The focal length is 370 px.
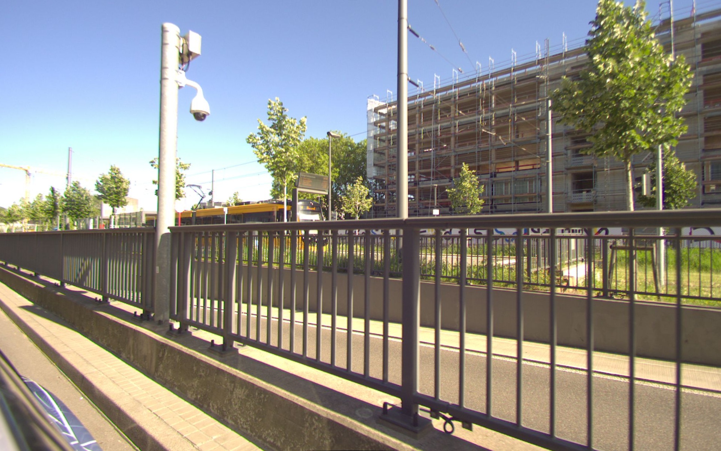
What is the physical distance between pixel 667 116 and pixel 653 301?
329cm

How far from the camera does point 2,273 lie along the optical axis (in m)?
10.3

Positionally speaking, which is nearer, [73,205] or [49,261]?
[49,261]

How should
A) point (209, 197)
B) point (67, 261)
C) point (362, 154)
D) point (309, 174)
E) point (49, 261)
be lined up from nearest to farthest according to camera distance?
point (67, 261), point (49, 261), point (309, 174), point (209, 197), point (362, 154)

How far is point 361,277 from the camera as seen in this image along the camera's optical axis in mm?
9332

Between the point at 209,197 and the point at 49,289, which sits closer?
the point at 49,289

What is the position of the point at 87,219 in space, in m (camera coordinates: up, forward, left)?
(0.41, 34.17, 24.36)

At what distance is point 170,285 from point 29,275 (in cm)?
754

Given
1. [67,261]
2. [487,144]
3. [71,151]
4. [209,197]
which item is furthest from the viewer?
[209,197]

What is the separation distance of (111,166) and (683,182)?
3463 centimetres

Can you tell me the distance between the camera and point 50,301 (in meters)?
6.18

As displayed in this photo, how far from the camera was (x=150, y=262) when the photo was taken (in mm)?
4050

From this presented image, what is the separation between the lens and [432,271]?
833cm

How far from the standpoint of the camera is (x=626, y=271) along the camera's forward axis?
50.0ft

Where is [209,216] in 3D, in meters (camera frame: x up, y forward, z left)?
(0.55, 27.60, 10.73)

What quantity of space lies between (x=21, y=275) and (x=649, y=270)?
20861 millimetres

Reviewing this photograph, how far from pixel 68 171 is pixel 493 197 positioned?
4479 centimetres

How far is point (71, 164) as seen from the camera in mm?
37537

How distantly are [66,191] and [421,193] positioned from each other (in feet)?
139

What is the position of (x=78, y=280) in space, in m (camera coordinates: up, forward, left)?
(-0.85, 5.83, 4.30)

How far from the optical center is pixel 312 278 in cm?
1048

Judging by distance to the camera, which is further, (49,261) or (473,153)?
(473,153)

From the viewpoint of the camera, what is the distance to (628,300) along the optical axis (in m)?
5.76
